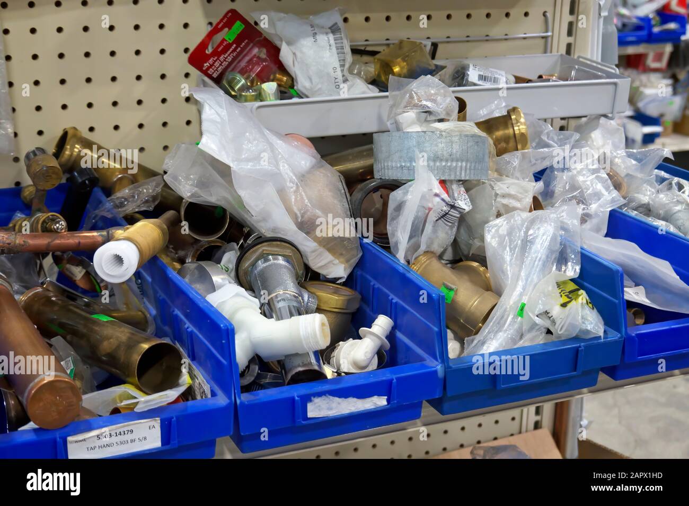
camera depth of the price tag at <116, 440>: 91.7 cm
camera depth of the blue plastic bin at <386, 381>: 99.2 cm
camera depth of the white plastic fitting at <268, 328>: 100.2 cm
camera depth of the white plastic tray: 127.1 cm
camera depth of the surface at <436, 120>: 120.0 cm
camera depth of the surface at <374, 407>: 99.6 cm
